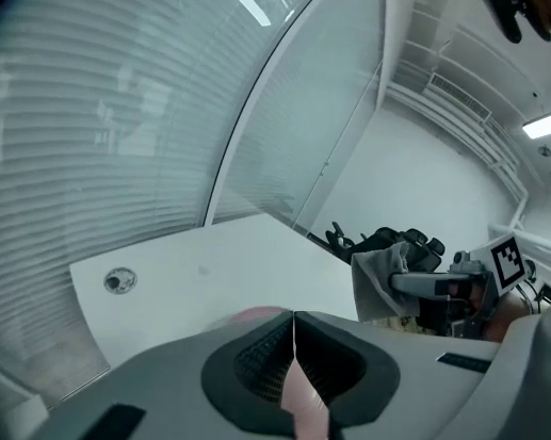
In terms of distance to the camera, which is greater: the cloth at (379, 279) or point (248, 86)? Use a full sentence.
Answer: Given the cloth at (379, 279) and point (248, 86), the farther one from the lens is point (248, 86).
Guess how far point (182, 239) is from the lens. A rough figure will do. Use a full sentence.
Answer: In camera coordinates, point (182, 239) has a depth of 42 cm.
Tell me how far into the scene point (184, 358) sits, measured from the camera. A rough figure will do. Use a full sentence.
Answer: The depth of point (184, 358) is 5 cm.
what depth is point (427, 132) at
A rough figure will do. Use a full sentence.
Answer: Seen from the camera, point (427, 132) lies at a depth of 163 cm.
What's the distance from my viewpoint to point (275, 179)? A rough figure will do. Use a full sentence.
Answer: The estimated depth of point (275, 179) from the camera is 78 cm.
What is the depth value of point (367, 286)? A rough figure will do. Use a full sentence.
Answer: Point (367, 286) is at a depth of 19 cm.
